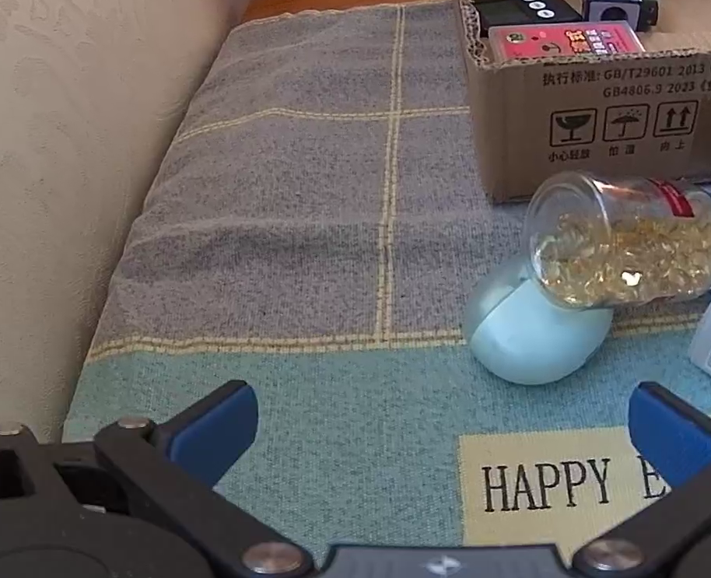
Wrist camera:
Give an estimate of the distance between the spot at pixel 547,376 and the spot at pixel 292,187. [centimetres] 15.7
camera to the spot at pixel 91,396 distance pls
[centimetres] 24.0
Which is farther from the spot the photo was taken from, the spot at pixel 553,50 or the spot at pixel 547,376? spot at pixel 553,50
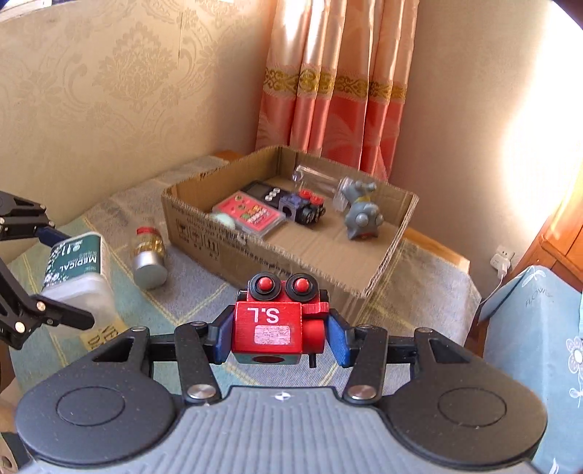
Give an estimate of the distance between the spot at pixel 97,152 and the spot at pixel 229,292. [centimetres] 33.4
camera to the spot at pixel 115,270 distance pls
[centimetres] 29.3
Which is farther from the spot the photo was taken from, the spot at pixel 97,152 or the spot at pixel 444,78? spot at pixel 444,78
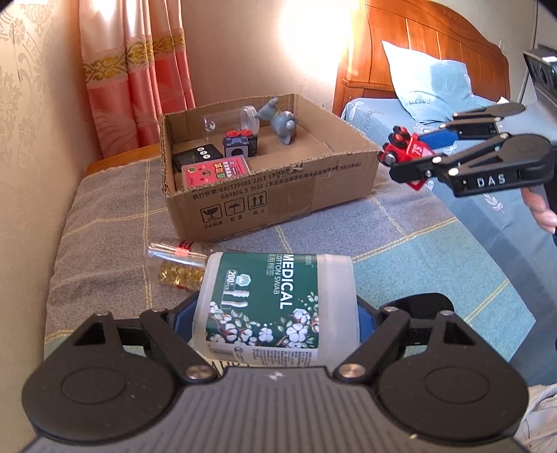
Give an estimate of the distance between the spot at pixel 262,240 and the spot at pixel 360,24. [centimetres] 109.3
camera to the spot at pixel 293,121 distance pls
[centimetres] 38.8
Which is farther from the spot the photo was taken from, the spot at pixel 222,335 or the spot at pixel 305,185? spot at pixel 305,185
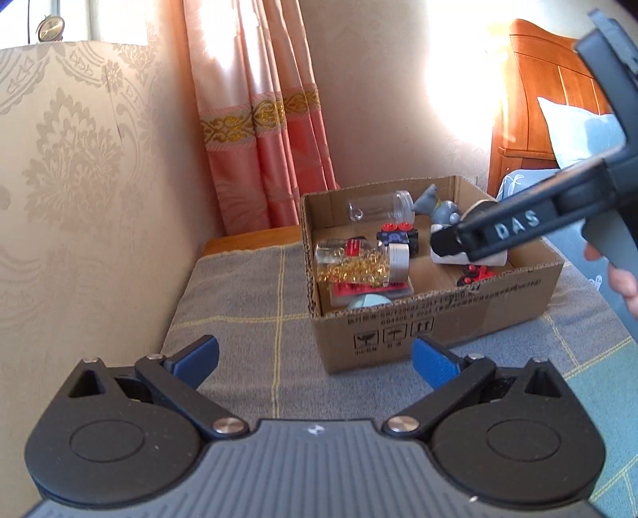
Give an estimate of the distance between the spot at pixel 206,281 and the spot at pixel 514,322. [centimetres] 37.8
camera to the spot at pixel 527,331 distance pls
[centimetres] 24.9
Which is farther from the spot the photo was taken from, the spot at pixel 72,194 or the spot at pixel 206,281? spot at pixel 206,281
